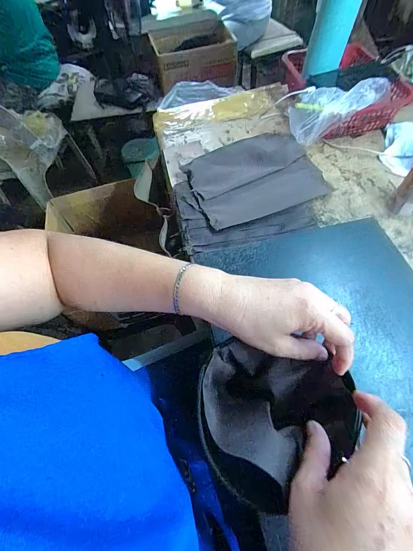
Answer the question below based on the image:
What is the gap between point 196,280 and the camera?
0.828 ft

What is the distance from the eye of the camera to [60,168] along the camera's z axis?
181.1 cm

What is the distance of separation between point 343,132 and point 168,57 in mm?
1020

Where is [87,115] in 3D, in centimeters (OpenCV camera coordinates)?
(-61.1, -81.9, 143.3)

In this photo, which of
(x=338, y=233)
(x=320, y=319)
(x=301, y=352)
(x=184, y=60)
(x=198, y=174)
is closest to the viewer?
(x=320, y=319)

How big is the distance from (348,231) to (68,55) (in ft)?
8.903

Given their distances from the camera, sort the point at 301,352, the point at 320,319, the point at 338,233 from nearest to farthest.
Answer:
1. the point at 320,319
2. the point at 301,352
3. the point at 338,233

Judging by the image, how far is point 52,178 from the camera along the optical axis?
188.3 centimetres

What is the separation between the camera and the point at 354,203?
50.6cm

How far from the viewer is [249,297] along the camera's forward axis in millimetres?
238

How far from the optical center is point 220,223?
1.537 ft

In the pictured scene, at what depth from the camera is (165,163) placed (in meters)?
0.598

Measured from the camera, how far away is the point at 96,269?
11.00 inches

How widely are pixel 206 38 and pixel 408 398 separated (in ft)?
5.113

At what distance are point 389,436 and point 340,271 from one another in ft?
0.906

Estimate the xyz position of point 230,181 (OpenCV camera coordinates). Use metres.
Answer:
(0.046, -0.178, 0.530)

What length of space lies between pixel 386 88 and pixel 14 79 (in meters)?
2.029

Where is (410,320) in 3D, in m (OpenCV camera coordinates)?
(0.267, 0.058, 0.366)

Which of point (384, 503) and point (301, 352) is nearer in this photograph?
point (384, 503)

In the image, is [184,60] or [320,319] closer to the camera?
[320,319]

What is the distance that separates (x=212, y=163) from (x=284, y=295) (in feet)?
1.321

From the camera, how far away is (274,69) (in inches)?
72.23

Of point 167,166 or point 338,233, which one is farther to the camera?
point 167,166
